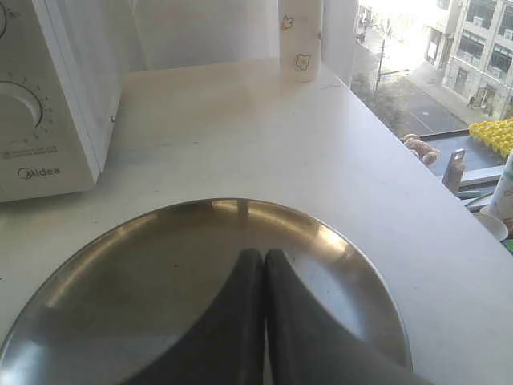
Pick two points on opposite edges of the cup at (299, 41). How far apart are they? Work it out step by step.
Actual span ≈ 6.4 cm
Edge pixels: (280, 41), (321, 41)
Apparent span = 321 - 280 = 41 px
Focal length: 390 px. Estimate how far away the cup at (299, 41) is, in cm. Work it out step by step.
Distance = focal length · actual span / apparent span = 390 · 6.4 / 41 = 60.9 cm
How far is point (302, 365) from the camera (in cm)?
6.5
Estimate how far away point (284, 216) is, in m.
0.332
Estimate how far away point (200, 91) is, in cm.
63.9
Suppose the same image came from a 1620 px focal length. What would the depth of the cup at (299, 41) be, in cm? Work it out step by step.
Distance = focal length · actual span / apparent span = 1620 · 6.4 / 41 = 252.9 cm
